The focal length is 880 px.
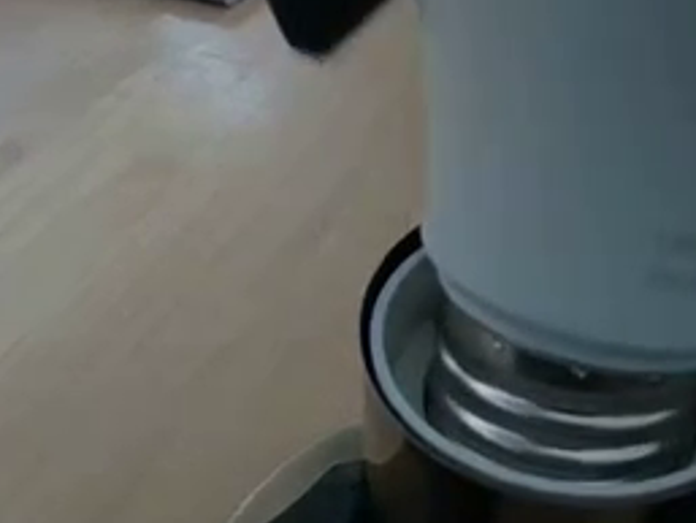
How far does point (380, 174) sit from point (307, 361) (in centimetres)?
7.6

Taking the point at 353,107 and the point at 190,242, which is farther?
the point at 353,107

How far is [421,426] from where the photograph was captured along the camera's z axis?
0.078 m

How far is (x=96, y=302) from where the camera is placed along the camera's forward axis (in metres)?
0.205

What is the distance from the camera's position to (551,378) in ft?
0.235

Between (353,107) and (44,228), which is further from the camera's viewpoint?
(353,107)

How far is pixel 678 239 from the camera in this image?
0.060m

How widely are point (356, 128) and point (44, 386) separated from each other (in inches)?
4.85

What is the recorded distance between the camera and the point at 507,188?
0.064 m

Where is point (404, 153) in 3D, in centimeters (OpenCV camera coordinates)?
(1.7, -3.1, 25.7)

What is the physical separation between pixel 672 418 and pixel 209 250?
0.160 metres

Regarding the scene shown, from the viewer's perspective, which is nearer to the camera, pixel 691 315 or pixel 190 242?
pixel 691 315

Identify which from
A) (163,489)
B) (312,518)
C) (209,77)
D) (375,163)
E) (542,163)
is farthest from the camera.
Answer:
(209,77)

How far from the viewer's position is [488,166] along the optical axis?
6.4 cm

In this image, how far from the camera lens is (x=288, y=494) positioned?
0.162 m

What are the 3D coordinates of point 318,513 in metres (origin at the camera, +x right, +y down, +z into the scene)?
(-0.003, 0.026, 0.090)

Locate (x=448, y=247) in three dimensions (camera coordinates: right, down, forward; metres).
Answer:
(0.008, -0.001, 0.073)

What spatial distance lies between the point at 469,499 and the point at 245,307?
132 mm

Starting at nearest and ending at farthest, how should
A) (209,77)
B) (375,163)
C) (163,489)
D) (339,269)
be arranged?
(163,489) → (339,269) → (375,163) → (209,77)

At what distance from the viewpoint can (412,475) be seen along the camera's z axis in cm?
8.1

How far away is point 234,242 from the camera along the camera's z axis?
0.731ft

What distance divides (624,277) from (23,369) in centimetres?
15.3

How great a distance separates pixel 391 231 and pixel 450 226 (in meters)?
0.156
